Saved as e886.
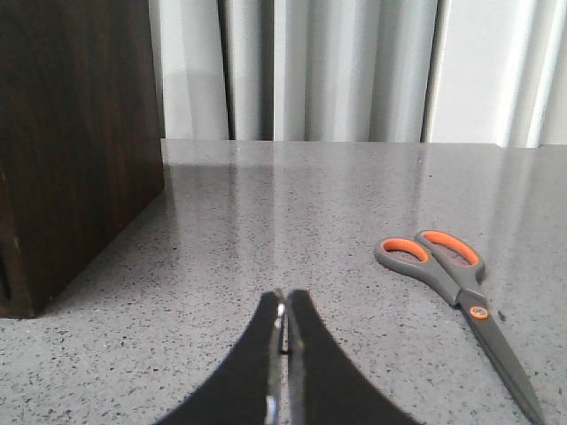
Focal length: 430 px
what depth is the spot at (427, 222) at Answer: 427 mm.
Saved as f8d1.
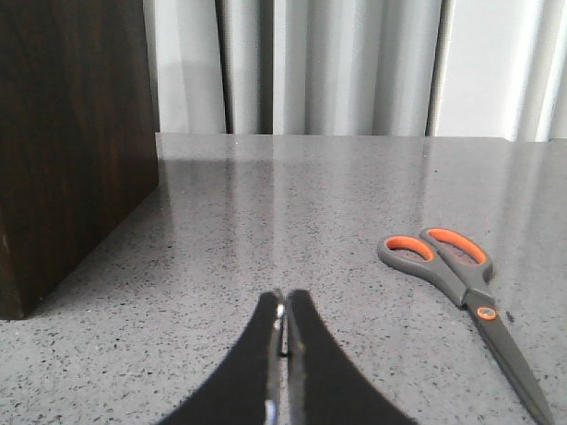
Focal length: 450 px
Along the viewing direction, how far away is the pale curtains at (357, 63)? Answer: Around 703 mm.
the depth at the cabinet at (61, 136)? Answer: Estimated at 303 mm.
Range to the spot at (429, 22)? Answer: The spot at (429, 22) sits about 675 mm away.
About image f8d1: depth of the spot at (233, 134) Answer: 765 mm, roughly.
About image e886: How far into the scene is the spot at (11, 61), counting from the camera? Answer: 243 mm from the camera.
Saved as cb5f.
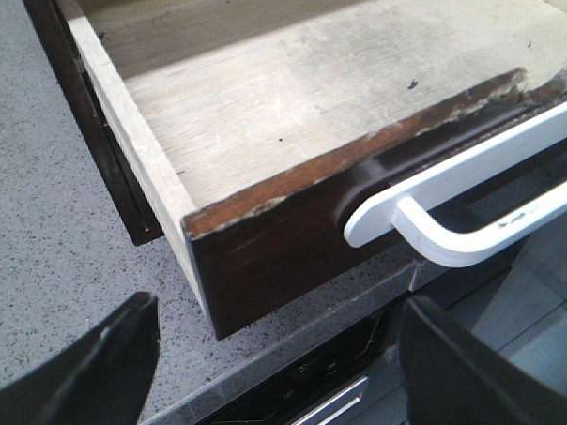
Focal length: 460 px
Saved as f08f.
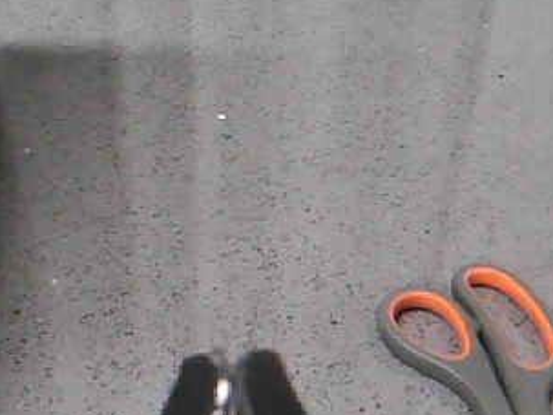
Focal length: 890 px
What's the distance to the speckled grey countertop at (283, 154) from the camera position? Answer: About 519 mm.
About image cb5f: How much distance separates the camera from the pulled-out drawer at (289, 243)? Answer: It's roughly 160 mm from the lens.
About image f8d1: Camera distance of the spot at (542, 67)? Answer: 677 mm.
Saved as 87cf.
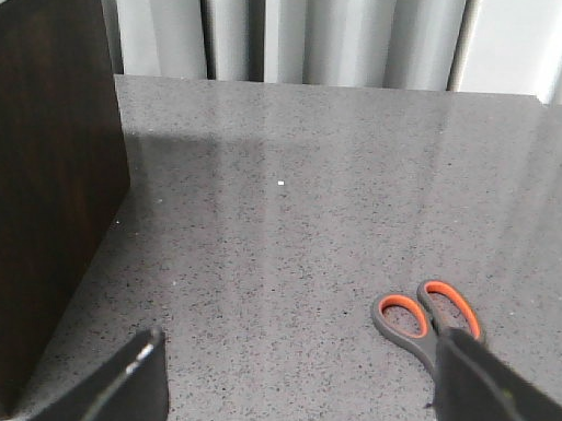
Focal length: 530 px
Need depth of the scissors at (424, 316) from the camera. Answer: 389 mm, roughly.
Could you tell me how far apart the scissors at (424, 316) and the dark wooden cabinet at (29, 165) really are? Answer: ~282 mm
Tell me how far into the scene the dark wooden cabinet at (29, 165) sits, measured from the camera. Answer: Looks like 330 mm.
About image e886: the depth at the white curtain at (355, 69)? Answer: The camera is 710 mm from the white curtain at (355, 69).
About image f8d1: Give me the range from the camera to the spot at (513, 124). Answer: 711 mm from the camera.
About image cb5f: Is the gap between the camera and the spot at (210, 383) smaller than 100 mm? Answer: no
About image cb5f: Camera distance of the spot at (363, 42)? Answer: I'd estimate 310 mm.
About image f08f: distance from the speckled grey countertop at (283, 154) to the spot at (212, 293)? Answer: Around 121 mm, point to point.
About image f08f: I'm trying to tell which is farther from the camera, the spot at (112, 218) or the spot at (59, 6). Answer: The spot at (59, 6) lies farther out.
